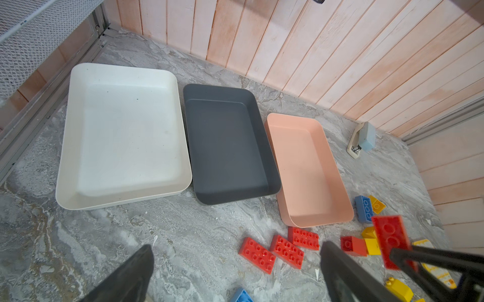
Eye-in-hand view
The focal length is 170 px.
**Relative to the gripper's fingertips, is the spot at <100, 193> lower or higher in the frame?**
Higher.

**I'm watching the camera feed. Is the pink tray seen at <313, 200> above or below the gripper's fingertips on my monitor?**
Above.

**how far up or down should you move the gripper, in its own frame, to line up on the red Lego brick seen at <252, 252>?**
Down: 199 millimeters.

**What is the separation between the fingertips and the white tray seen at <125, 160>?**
307 millimeters.

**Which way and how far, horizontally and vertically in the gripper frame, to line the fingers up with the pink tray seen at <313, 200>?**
Right: 194 millimeters, down: 195 millimeters.

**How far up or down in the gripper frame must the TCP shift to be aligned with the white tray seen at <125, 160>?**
Down: 61 millimeters.

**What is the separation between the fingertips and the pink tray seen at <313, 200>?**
384 millimeters.

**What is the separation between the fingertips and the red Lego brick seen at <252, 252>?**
246 millimeters.

